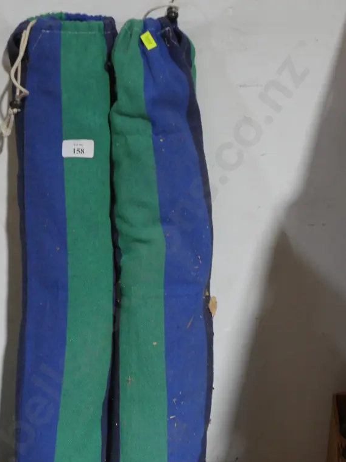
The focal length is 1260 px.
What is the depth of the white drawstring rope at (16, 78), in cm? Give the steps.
Edges: (31, 20), (9, 136)
True span ≈ 15.0 cm
Apparent span = √((31 - 9)² + (136 - 20)²) = 118 px
Depth = focal length · true span / apparent span = 1260 · 15.0 / 118 = 160.2 cm
